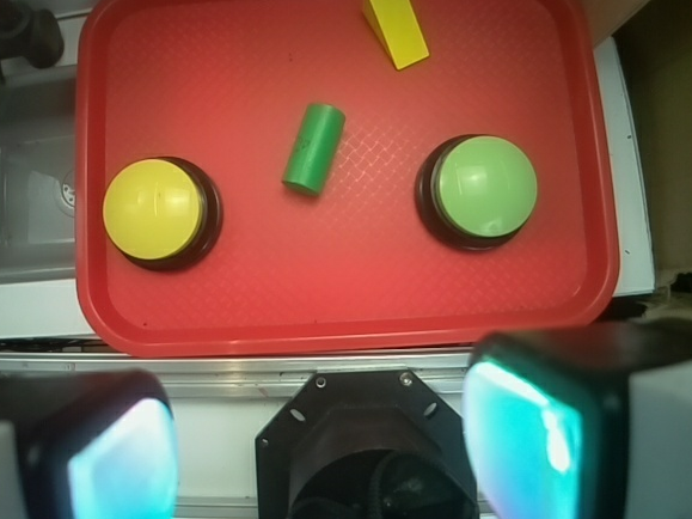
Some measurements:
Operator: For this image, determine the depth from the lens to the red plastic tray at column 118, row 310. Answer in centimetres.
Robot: The camera is 28.4 cm from the red plastic tray at column 118, row 310.
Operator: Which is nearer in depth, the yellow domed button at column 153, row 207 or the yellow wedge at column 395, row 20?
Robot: Closer: the yellow domed button
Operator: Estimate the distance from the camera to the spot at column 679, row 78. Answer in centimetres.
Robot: Its depth is about 29.7 cm.
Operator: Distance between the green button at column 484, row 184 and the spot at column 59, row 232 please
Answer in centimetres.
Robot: Approximately 32.1 cm.
